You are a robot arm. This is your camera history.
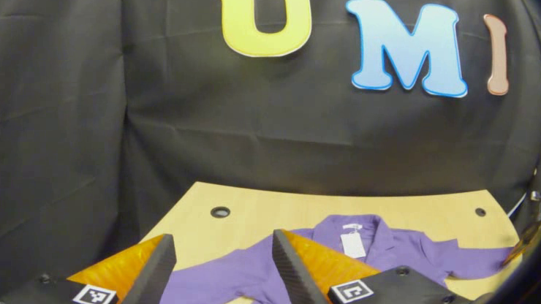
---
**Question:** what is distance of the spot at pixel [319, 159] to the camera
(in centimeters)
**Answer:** 75.6

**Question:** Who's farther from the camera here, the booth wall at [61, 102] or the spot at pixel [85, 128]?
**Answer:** spot at pixel [85, 128]

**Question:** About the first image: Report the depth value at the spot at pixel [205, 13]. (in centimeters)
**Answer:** 64.9

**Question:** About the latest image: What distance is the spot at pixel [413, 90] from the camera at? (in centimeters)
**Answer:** 60.7

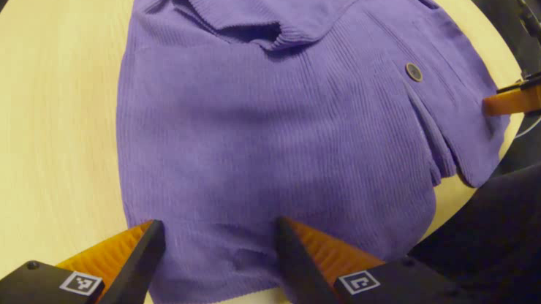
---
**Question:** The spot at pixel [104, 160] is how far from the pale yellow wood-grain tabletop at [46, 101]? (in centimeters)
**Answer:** 9.9

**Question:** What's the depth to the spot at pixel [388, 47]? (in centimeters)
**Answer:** 19.7

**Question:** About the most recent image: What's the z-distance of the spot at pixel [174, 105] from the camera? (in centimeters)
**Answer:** 15.4

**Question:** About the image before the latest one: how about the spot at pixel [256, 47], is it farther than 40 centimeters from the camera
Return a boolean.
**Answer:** True

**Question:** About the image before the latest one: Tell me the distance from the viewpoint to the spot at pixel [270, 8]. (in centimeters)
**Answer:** 61.6

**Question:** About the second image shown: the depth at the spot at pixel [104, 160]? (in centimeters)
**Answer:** 14.0

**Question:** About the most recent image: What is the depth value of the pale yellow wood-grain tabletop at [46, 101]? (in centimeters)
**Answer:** 13.4

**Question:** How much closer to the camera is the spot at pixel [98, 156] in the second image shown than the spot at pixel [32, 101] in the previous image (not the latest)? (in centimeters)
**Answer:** 28.6

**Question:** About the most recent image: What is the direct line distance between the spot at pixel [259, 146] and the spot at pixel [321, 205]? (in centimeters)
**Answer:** 6.6

